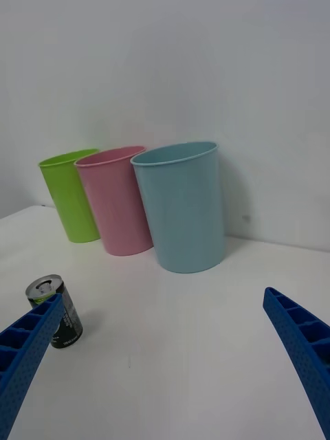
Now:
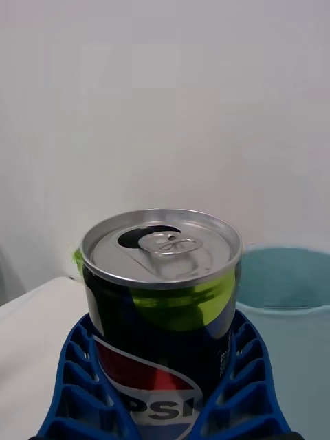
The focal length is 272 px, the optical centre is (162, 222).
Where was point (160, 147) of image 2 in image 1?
[102, 70]
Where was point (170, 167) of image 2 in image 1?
[110, 87]
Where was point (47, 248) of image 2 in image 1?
[19, 179]
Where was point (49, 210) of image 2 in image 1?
[18, 141]
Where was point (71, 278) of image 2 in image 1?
[43, 205]
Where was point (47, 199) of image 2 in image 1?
[15, 129]
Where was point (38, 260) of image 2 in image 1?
[12, 193]
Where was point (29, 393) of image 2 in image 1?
[10, 267]
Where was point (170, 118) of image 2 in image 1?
[107, 44]
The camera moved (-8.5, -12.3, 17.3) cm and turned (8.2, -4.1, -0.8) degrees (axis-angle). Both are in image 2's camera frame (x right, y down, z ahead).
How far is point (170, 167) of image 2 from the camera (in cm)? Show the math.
Same point in image 1: (110, 87)
Lens distortion: small
Without the rotation = (110, 87) rotated by (-8.2, 4.1, 0.8) degrees = (134, 133)
Disparity in x = 134 − 170 = -36 px
Pixels from centre = 134 − 162 = -28 px
Depth = (focal length × move right − pixels from centre × move ahead) ÷ disparity = (272 × (-8.5) − (-28) × 17.3) ÷ (-36) = (-2312 − (-484.4)) ÷ (-36) = -1827.6 ÷ (-36) = 50.8 cm
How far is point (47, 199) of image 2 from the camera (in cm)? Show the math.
Same point in image 1: (15, 129)
Lens distortion: small
Without the rotation = (15, 129) rotated by (-8.2, 4.1, 0.8) degrees = (45, 171)
Disparity in y = 171 − 199 = -28 px
Pixels from centre = 171 − 222 = -51 px
Depth = (focal length × move down − pixels from centre × move ahead) ÷ disparity = (272 × (-12.3) − (-51) × 17.3) ÷ (-28) = (-3345.6 − (-882.3)) ÷ (-28) = -2463.3 ÷ (-28) = 88.0 cm
